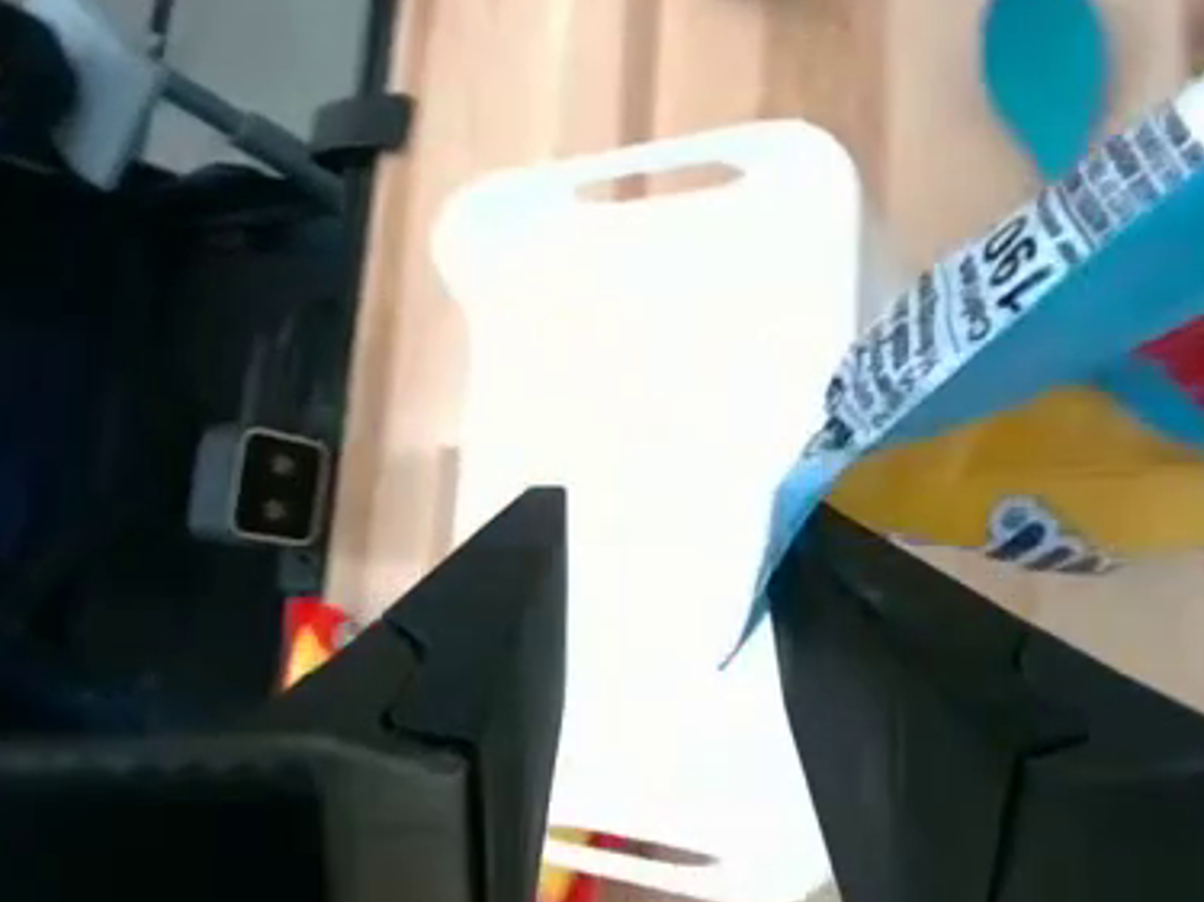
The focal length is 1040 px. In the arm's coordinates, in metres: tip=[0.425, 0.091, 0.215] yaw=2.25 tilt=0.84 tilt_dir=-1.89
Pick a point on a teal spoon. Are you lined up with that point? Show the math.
Teal spoon: pixel (1041, 20)
Where the gripper would land if lowered vertically: (1033, 634)
Gap right in the image ≈ 0.029 m
Gap up in the image ≈ 0.179 m
Image right, in the arm's axes = (cos(yaw), sin(yaw)) = (cos(2.25), sin(2.25)) = (-0.628, 0.778)
Image up, in the arm's axes = (-sin(yaw), cos(yaw)) = (-0.778, -0.628)
Move = gap right * image right + gap up * image up = 0.029 * (-0.628, 0.778) + 0.179 * (-0.778, -0.628) = (-0.157, -0.090) m
New position = tip + move = (0.425, 0.091) + (-0.157, -0.090) = (0.268, 0.001) m
Length of the move = sqrt((-0.157)^2 + (-0.090)^2) = 0.181 m
Lined up (within 0.02 m)? 0.181 >= 0.02, so no
